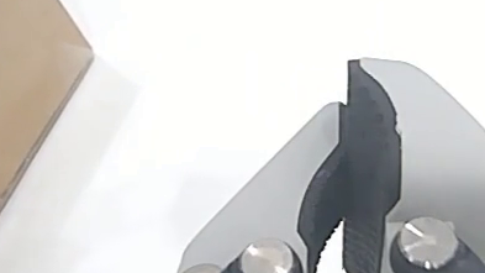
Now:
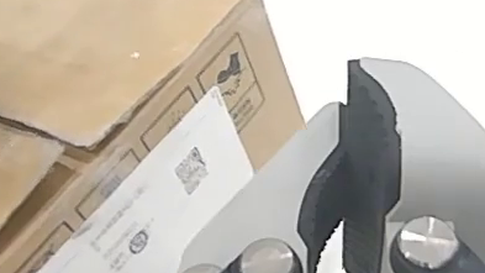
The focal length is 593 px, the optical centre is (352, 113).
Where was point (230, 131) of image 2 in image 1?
out of view
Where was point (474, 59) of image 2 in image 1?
out of view
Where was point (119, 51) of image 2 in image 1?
out of view
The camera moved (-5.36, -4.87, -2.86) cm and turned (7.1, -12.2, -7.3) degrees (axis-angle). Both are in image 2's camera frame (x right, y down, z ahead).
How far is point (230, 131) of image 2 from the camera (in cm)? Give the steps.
In image 1: out of view, so can't triangulate
Depth by eye: about 30.2 cm
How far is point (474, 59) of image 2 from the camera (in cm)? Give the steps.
In image 1: out of view, so can't triangulate
Depth by eye: about 45.8 cm
